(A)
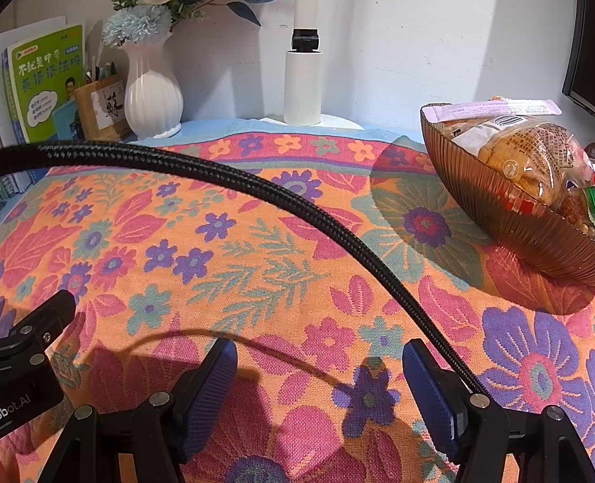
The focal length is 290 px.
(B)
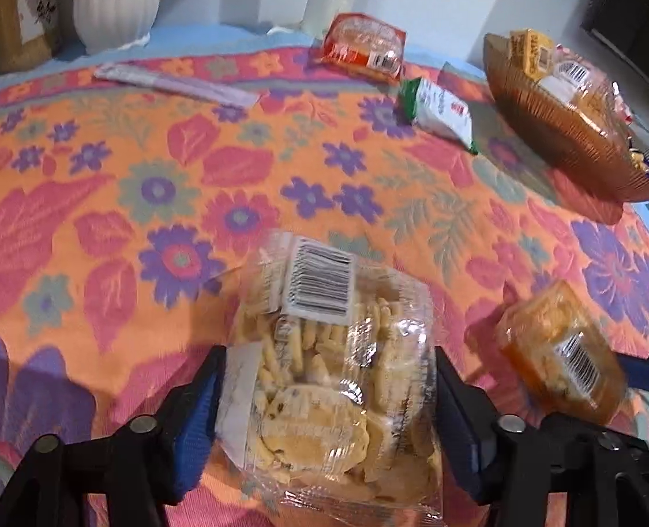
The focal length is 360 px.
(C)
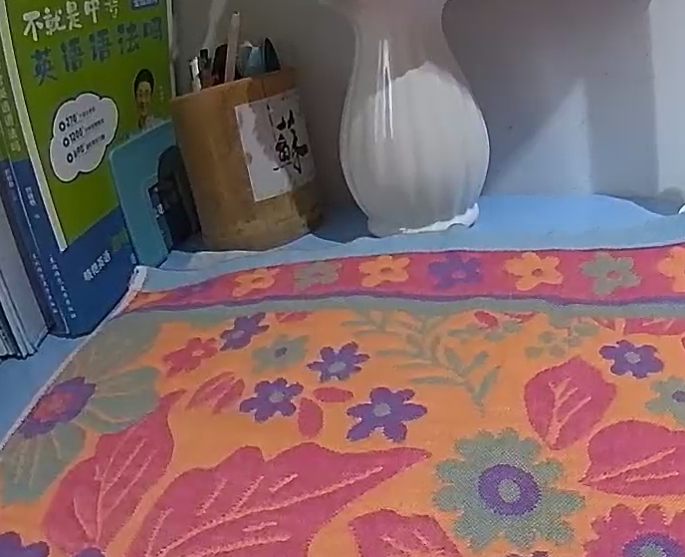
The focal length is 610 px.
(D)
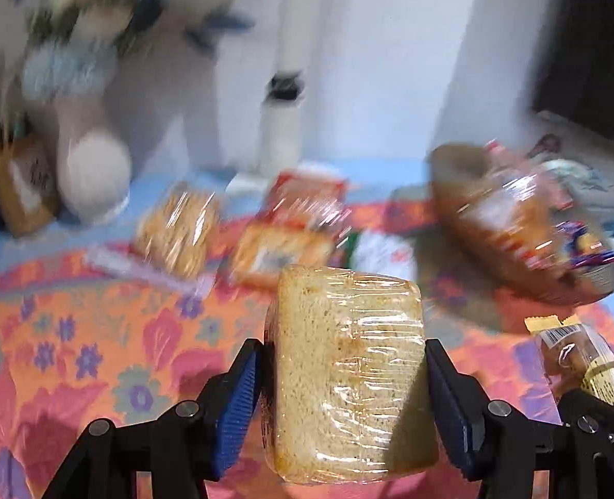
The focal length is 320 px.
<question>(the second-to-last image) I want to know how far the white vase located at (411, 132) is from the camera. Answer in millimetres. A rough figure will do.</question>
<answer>357 mm</answer>
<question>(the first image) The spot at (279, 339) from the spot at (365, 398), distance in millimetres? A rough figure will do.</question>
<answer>53 mm</answer>
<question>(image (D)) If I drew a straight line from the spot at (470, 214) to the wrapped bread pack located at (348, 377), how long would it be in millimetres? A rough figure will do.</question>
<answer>213 mm</answer>
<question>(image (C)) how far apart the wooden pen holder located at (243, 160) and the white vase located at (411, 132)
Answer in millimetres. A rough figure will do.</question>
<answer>120 mm</answer>
